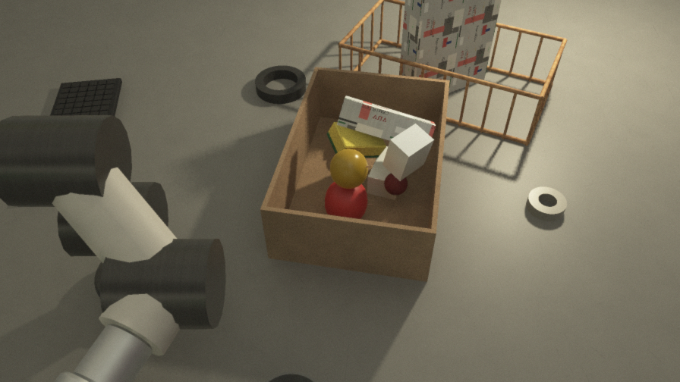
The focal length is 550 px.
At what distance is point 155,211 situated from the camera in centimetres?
76.6

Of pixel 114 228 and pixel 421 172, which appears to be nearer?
pixel 114 228

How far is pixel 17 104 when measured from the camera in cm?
120.2

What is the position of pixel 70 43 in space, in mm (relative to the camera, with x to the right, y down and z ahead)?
(-668, -365, 1373)

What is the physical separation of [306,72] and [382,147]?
387 millimetres

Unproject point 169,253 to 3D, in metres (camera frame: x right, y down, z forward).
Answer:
(-0.186, 0.068, 0.605)

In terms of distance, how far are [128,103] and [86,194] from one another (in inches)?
26.25

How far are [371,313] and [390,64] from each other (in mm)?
669

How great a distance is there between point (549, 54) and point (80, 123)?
1095 millimetres

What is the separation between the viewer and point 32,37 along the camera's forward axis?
1395 millimetres

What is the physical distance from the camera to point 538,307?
84.2cm

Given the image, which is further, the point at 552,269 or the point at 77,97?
the point at 77,97

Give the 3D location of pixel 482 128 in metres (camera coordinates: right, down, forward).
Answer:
(0.287, -0.126, 1.118)

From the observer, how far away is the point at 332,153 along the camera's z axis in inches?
42.59

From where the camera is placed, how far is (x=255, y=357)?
0.789 meters

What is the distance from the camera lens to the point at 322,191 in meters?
1.011

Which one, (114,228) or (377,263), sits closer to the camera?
(114,228)

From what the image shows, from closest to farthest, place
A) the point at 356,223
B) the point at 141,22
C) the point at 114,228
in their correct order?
the point at 114,228, the point at 356,223, the point at 141,22

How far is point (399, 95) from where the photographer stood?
1.085 meters

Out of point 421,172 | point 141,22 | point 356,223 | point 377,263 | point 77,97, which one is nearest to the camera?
point 356,223

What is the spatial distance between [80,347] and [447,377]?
1.723ft

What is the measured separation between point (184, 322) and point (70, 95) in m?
0.805

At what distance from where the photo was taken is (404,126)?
956 mm
